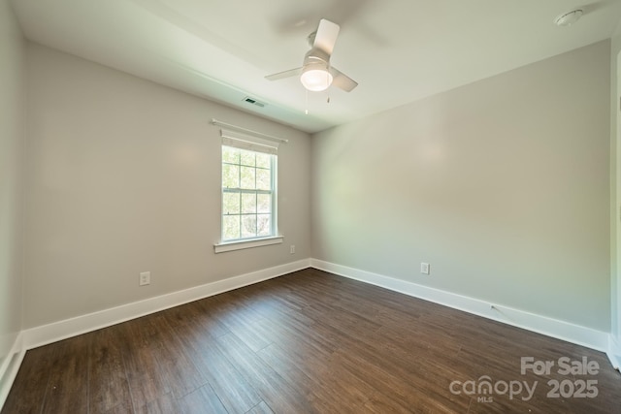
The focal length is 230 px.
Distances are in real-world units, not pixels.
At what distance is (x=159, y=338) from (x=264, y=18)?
2660 mm

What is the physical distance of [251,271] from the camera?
3.27 meters

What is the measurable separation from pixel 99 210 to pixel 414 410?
2905 millimetres

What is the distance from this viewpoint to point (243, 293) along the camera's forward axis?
290cm

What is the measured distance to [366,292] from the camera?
9.70 ft

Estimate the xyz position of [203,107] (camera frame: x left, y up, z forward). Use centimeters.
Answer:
(132, 123, 277)

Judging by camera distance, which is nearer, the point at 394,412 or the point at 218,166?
the point at 394,412

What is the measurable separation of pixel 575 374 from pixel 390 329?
121cm

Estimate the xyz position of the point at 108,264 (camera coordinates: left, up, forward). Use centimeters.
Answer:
(192, -54, 214)

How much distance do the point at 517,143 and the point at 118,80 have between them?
3889 millimetres

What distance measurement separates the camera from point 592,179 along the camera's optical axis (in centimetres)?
184

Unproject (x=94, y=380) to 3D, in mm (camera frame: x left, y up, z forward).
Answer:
(1414, -1137, 1474)

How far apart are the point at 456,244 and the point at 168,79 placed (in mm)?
3586

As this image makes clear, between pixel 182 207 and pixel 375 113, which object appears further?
pixel 375 113

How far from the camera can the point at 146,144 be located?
235cm

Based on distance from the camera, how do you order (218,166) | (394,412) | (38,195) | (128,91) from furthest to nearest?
(218,166) → (128,91) → (38,195) → (394,412)

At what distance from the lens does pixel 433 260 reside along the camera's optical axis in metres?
2.69

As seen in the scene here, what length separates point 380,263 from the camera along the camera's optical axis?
3170 mm

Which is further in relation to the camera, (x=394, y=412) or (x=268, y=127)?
(x=268, y=127)

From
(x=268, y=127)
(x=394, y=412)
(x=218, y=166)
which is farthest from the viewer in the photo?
(x=268, y=127)

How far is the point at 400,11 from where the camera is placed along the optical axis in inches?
59.7

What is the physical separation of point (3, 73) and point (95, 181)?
0.93m

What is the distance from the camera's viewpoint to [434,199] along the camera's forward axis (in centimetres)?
269
